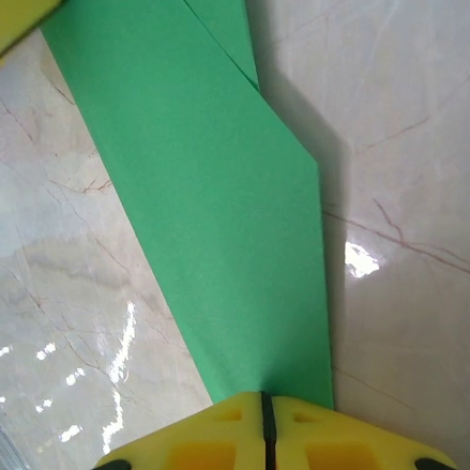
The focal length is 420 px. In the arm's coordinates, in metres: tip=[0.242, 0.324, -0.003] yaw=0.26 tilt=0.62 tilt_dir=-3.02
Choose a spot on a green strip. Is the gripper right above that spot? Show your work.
Green strip: at (218, 212)
Where the gripper would land: (273, 414)
Error right in the picture ≈ -0.007 m
Error up in the picture ≈ 0.046 m
Picture right, in the arm's axes = (cos(yaw), sin(yaw)) = (cos(0.26), sin(0.26)) = (0.966, 0.257)
Picture up, in the arm's axes = (-sin(yaw), cos(yaw)) = (-0.257, 0.966)
Move = error right × picture right + error up × picture up = -0.007 × (0.966, 0.257) + 0.046 × (-0.257, 0.966) = (-0.019, 0.043) m
Target = tip + move = (0.242, 0.324) + (-0.019, 0.043) = (0.223, 0.367) m
Length of the move = √((-0.019)² + 0.043²) = 0.047 m
Lined up (within 0.02 m)? 0.047 ≥ 0.02, so no
